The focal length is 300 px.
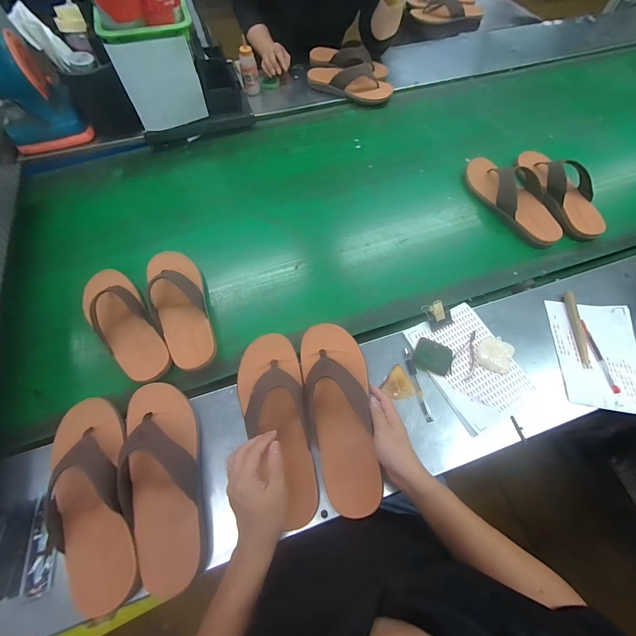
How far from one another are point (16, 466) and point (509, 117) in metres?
1.428

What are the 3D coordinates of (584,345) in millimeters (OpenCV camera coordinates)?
(508, 52, 570)

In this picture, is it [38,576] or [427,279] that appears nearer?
[38,576]

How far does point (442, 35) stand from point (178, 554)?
1.814 m

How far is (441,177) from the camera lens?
81.0cm

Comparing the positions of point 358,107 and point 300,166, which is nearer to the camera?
point 300,166

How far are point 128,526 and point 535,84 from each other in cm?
151.1

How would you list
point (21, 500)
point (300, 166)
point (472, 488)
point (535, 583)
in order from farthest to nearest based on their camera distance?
point (472, 488) > point (300, 166) > point (21, 500) > point (535, 583)

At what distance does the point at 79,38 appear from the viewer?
788 millimetres

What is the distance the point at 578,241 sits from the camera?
2.329ft

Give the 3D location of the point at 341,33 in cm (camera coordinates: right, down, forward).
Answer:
(8.0, -97.8, 102.9)

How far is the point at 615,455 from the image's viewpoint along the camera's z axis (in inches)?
39.60

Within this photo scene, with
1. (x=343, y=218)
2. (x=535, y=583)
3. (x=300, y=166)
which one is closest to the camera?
(x=535, y=583)

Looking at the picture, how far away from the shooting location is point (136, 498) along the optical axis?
42.5 cm

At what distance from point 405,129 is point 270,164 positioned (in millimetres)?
434

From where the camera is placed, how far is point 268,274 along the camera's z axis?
0.666 meters

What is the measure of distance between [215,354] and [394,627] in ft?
1.542

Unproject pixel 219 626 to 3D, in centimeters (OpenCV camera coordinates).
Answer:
(-10.3, 32.2, 31.3)

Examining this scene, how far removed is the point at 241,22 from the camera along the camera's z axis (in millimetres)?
1049

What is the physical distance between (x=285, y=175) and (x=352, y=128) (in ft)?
0.934

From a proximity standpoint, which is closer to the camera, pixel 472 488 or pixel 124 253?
pixel 124 253

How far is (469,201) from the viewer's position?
767mm

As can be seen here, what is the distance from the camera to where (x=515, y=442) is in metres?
0.495
